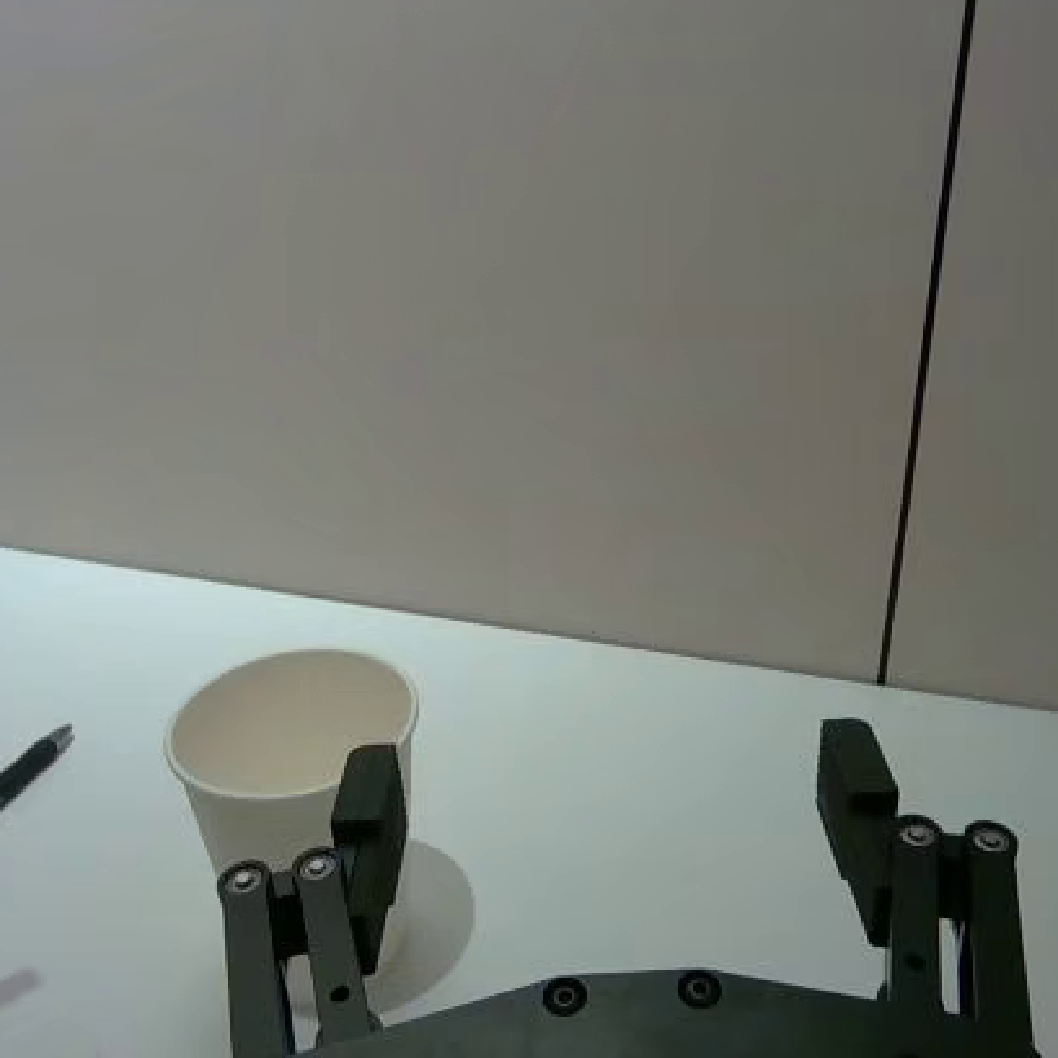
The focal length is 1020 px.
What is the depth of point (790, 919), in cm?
43.3
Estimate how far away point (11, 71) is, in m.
0.55
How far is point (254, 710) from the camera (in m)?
0.39
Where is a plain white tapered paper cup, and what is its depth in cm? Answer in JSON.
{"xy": [262, 741], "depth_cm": 39.5}
